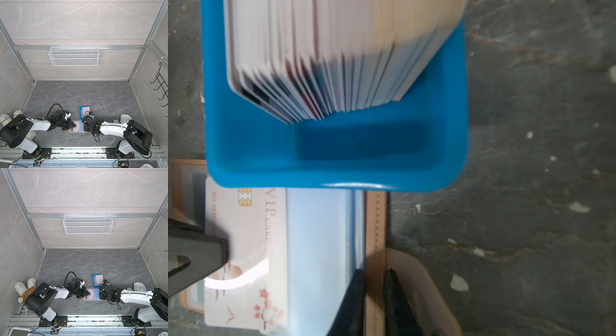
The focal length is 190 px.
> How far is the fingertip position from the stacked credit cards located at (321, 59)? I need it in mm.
91
